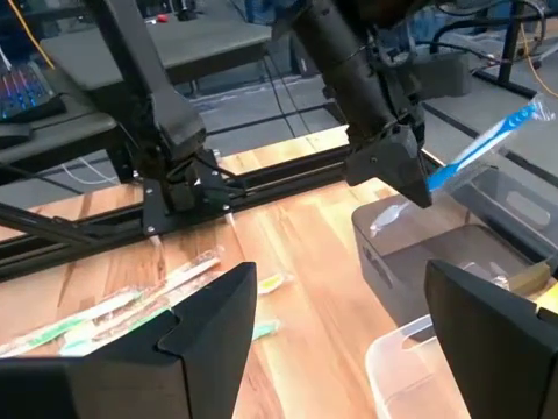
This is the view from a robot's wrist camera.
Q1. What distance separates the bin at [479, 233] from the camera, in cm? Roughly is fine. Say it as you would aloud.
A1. Forty-five centimetres.

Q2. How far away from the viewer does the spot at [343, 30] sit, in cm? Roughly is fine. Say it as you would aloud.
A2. Twenty-nine centimetres.

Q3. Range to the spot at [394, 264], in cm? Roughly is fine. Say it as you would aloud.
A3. Forty-three centimetres.

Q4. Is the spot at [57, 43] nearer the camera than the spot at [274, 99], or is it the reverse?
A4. The spot at [57, 43].

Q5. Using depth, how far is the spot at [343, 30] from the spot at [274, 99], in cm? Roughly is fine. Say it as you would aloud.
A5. Three hundred thirteen centimetres.

